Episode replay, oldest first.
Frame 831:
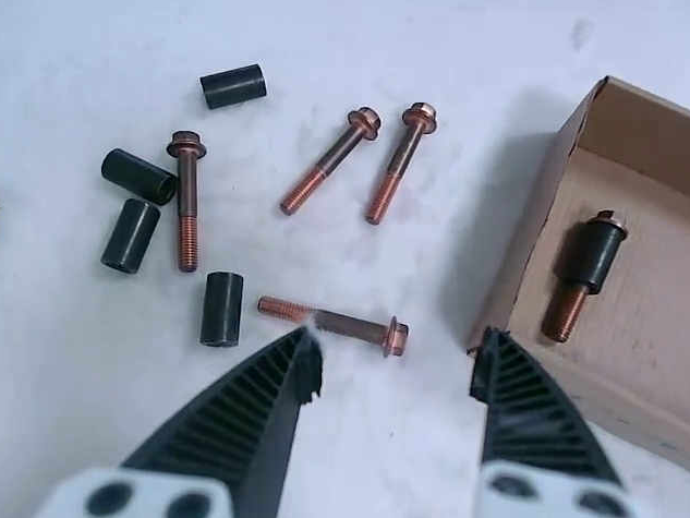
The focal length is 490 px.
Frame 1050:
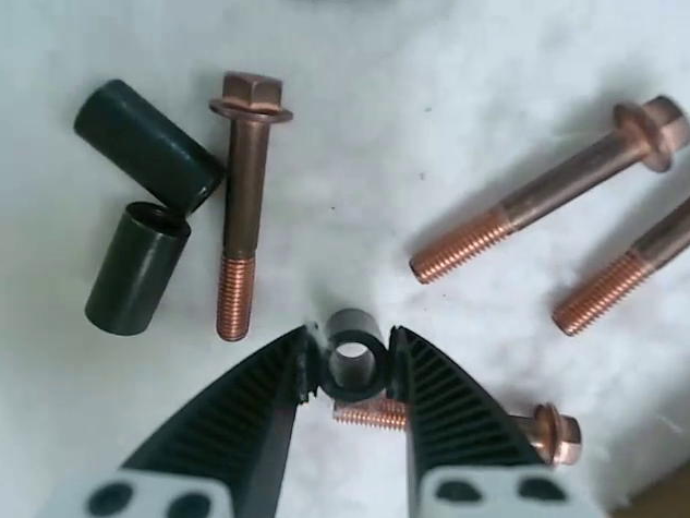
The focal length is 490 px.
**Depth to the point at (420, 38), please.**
Its depth is about 128 millimeters.

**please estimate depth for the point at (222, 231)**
147 millimeters, roughly.

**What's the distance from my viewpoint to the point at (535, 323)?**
Looks like 155 millimeters.

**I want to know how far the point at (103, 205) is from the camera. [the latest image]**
The depth is 146 millimeters.

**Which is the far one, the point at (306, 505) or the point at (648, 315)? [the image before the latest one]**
My answer is the point at (648, 315).

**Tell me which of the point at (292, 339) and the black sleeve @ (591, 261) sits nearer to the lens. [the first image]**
The closer one is the point at (292, 339).

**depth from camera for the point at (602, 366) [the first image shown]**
About 253 millimeters from the camera.

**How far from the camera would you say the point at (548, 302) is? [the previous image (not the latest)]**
I'd estimate 263 millimeters.

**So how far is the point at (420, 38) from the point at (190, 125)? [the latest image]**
It comes to 67 millimeters.

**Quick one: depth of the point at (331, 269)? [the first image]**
I'd say 265 millimeters.

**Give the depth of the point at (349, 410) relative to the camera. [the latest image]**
About 159 millimeters.

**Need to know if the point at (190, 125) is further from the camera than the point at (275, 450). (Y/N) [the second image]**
Y.

